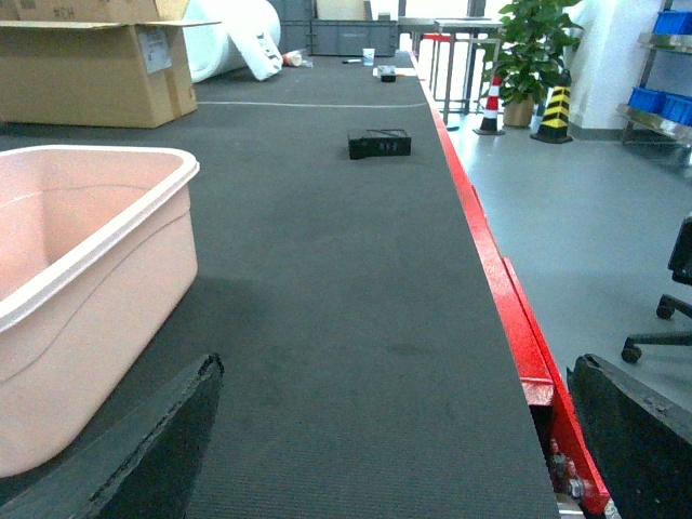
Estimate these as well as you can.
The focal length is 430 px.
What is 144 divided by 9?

144 divided by 9 is 16.

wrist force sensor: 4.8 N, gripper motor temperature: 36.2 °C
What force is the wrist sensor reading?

4.8 N

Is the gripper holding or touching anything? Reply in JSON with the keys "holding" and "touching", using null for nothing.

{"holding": null, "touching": null}

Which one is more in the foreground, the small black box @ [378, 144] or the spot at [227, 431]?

The spot at [227, 431].

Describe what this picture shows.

A long dark conveyor belt with a red edge runs through an indoor workspace, with a pale pink bin and a cardboard box on the left and two dark gripper fingers in the foreground.

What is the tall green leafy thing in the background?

A potted plant

